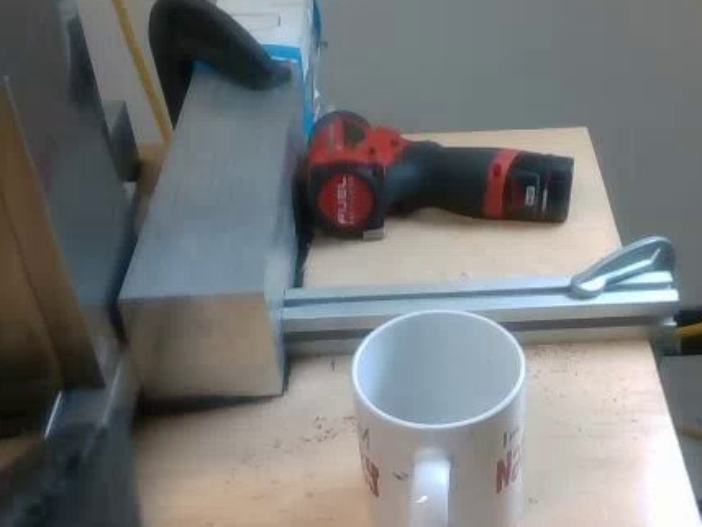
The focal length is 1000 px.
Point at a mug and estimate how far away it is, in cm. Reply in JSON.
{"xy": [438, 432], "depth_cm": 43.1}
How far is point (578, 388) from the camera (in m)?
0.585
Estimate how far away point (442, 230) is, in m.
0.715
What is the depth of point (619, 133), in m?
1.457
